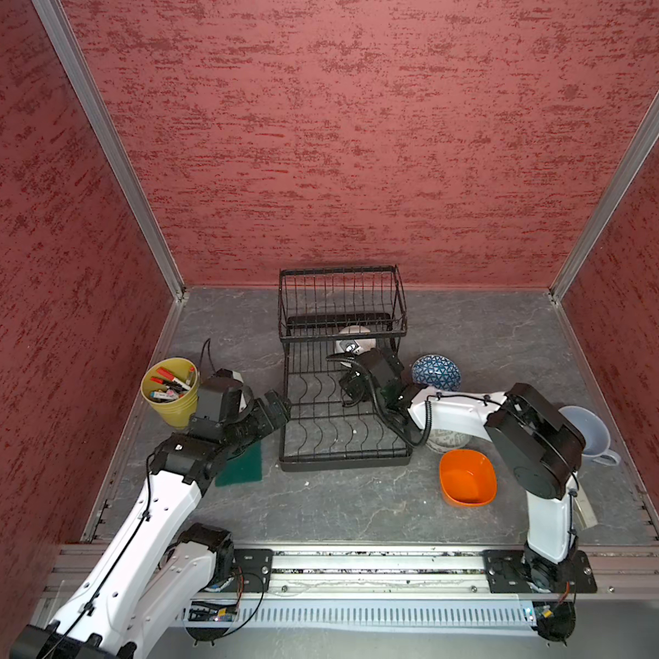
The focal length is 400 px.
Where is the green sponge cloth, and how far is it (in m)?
(245, 467), 0.878 m
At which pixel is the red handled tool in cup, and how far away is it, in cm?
(171, 383), 89.0 cm
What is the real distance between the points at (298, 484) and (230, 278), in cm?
67.6
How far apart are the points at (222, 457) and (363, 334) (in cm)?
36.0
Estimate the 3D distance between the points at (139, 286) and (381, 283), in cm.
65.1
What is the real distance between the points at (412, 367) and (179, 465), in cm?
56.4
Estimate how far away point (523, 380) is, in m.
1.041
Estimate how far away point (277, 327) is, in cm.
79.9
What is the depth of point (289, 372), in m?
1.017
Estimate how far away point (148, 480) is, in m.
0.512
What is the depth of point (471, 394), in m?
0.612
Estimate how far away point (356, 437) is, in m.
0.927
